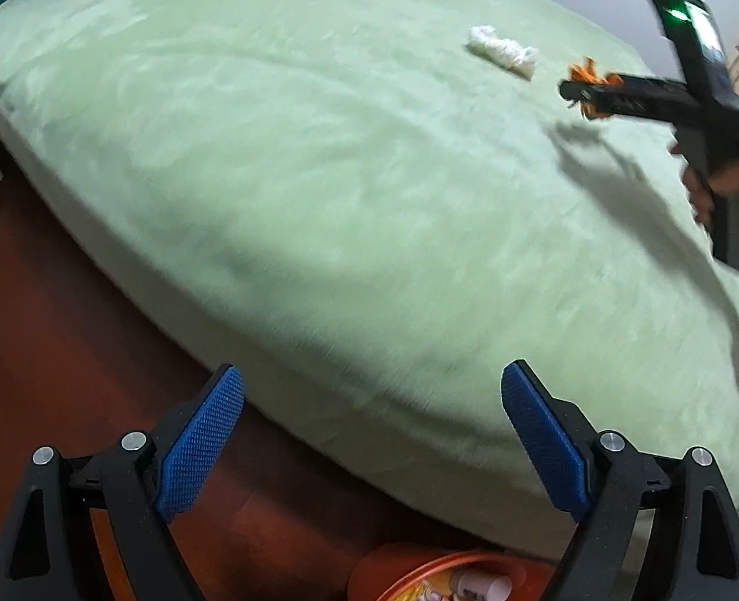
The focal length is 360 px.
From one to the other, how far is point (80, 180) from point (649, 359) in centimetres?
40.8

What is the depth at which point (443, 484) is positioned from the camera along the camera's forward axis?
22.6cm

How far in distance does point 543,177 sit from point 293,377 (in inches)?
8.32

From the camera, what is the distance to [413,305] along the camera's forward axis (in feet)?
0.533

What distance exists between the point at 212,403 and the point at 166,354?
608 mm

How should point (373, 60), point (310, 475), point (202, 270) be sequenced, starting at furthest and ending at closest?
point (310, 475), point (373, 60), point (202, 270)

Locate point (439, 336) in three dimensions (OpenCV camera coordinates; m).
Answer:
(0.031, 0.016, 0.159)

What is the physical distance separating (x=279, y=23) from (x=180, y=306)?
0.309 meters

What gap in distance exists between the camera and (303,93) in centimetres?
22.2

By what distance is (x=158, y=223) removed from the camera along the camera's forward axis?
18.8 cm

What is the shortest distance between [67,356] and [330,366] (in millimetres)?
706

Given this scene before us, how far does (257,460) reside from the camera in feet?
1.785

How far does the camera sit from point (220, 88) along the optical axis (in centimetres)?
21.3

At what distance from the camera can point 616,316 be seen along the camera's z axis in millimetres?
172

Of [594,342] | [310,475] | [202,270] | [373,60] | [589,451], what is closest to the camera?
[589,451]

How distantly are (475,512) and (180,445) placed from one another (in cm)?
25.9

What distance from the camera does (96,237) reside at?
255 millimetres

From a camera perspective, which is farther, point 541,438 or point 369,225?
point 369,225

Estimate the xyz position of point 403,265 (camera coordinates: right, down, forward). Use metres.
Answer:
(0.016, -0.016, 0.168)

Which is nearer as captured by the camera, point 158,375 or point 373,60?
point 373,60

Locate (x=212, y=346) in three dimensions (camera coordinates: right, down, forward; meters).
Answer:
(-0.123, 0.038, 0.266)

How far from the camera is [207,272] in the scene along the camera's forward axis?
0.185m

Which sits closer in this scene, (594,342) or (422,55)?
(594,342)
